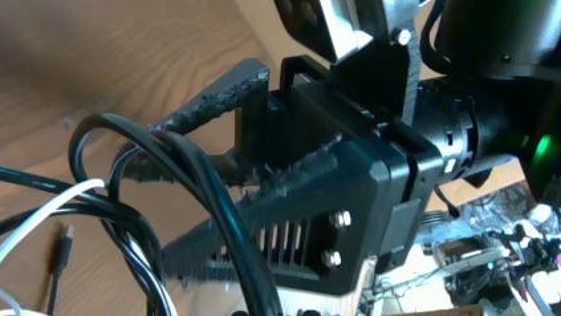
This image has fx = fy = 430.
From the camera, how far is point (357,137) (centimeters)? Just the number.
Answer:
16.2
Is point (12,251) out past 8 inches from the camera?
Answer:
Yep.
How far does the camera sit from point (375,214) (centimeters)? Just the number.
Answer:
15.5
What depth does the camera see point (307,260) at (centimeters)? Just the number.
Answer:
17.3
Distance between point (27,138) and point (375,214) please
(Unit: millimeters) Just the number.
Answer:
359
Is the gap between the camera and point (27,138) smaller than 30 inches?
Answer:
Yep.
